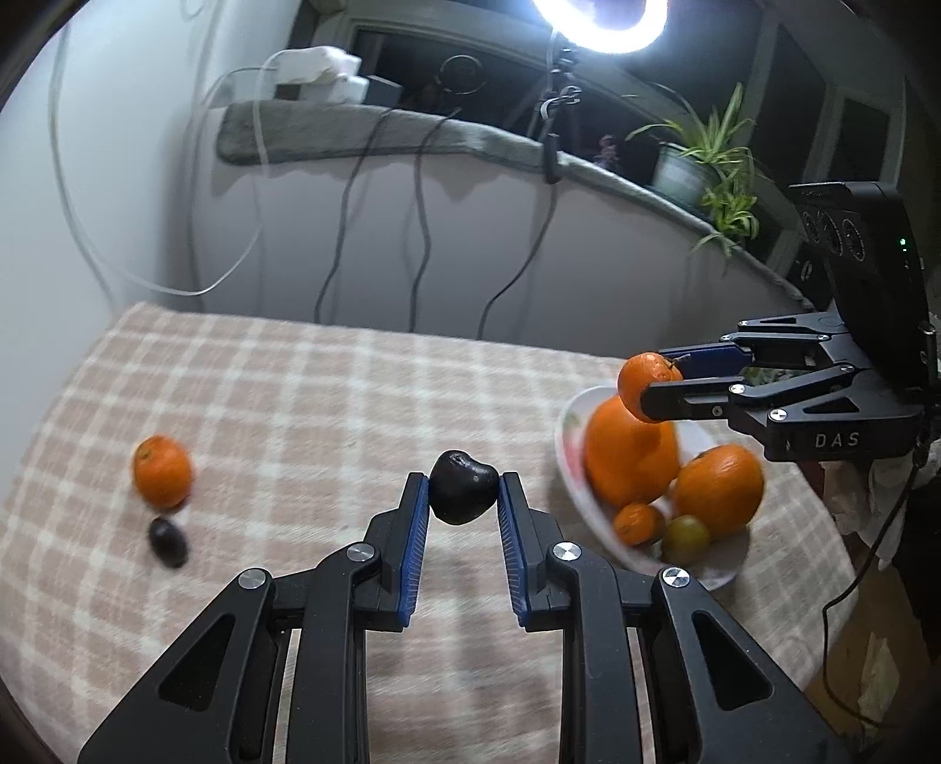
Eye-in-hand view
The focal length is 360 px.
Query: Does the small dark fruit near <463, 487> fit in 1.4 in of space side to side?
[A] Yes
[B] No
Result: A
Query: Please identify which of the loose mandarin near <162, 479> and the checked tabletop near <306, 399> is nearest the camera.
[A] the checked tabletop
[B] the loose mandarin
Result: B
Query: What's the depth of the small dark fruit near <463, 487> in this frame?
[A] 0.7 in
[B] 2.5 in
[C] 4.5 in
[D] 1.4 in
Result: C
